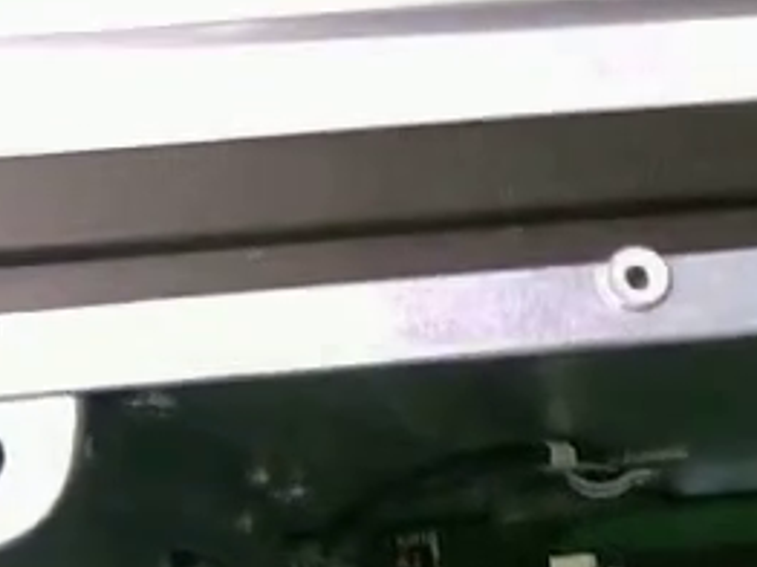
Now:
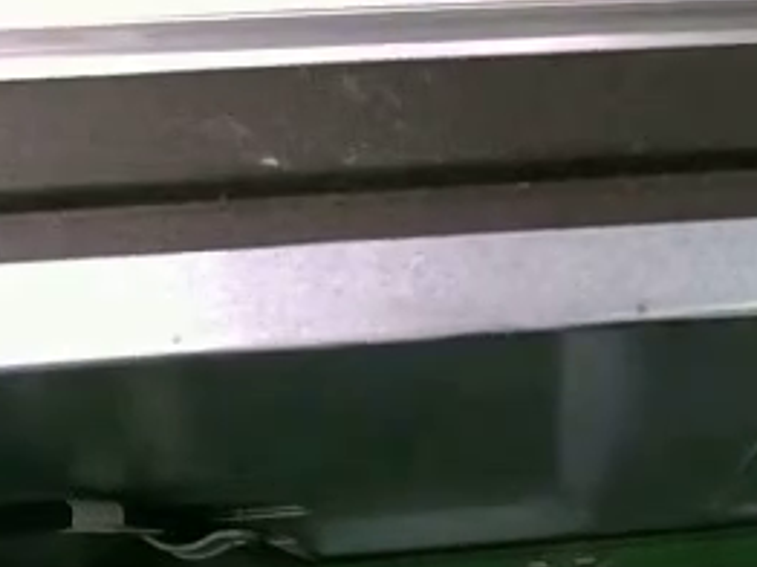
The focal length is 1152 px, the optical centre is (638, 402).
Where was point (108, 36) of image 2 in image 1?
[428, 16]
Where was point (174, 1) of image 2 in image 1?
out of view
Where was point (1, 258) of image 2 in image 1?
out of view
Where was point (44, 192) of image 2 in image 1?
out of view
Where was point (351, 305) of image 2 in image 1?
out of view
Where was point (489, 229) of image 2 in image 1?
out of view
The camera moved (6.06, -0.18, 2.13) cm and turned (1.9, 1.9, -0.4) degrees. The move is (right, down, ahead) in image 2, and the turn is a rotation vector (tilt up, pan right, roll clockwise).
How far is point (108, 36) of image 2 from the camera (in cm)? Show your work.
Same point in image 1: (428, 16)
Lens distortion: small
With the camera's turn undone = (428, 16) rotated by (-1.9, -1.9, 0.4) degrees = (393, 54)
Disparity in x = 393 - 108 = 285 px
Pixels from centre = 393 - 638 = -245 px
Depth = (focal length * move right - pixels from centre * move ahead) / disparity = (1152 * 6.06 - (-245) * 2.13) / 285 = (6981.12 - (-521.85)) / 285 = 7502.97 / 285 = 26.3 cm
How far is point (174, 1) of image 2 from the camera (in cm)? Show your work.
Same point in image 1: out of view, so can't triangulate
Estimated depth ≈ 26.2 cm
